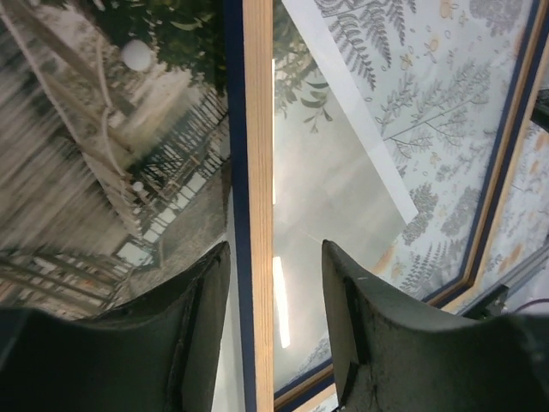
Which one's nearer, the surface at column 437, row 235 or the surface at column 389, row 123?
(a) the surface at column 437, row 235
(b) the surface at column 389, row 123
(b) the surface at column 389, row 123
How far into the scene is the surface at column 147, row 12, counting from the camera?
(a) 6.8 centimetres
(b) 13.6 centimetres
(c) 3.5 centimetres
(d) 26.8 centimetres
(b) 13.6 centimetres
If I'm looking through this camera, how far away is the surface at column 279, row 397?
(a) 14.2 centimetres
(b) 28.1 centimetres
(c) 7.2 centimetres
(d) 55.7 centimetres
(b) 28.1 centimetres
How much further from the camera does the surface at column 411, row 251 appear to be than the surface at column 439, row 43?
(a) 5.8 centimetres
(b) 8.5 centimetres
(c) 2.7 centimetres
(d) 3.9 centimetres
(b) 8.5 centimetres
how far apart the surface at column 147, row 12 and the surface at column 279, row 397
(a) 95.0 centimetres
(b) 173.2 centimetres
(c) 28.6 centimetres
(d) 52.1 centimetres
(c) 28.6 centimetres
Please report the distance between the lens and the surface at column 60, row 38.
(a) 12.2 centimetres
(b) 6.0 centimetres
(a) 12.2 centimetres
